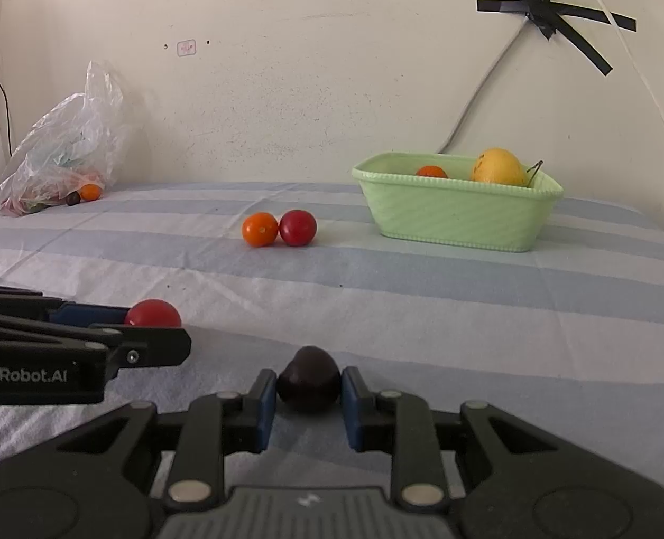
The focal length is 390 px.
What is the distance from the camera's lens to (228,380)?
0.171 metres

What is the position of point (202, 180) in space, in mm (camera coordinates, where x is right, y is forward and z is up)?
(-205, 592, 144)

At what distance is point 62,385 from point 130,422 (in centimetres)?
4.9

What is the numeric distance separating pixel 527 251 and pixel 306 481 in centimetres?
25.1

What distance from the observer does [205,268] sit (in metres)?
0.275

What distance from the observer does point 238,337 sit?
201mm

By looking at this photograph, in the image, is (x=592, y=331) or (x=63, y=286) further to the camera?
(x=63, y=286)

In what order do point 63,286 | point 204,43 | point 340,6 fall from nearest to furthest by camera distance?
point 63,286 → point 340,6 → point 204,43

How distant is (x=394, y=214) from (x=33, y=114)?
2.570 ft

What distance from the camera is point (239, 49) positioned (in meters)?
0.485

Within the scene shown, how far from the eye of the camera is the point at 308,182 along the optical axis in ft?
1.700

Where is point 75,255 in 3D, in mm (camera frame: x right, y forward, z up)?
(-241, 315, 16)

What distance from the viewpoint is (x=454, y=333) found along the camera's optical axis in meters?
0.197

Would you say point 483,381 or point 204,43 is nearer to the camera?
point 483,381

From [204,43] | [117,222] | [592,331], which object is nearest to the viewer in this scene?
[592,331]

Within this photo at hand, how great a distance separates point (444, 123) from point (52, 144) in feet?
1.926

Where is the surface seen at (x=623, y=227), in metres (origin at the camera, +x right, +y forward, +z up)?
(0.330, 0.353, 0.052)

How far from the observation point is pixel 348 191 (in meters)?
0.471

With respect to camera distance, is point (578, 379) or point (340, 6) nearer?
point (578, 379)

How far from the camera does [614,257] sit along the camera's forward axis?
0.908 ft

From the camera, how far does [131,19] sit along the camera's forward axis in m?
0.484

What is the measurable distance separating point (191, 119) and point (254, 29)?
0.564 ft

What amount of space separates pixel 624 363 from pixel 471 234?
0.155 m
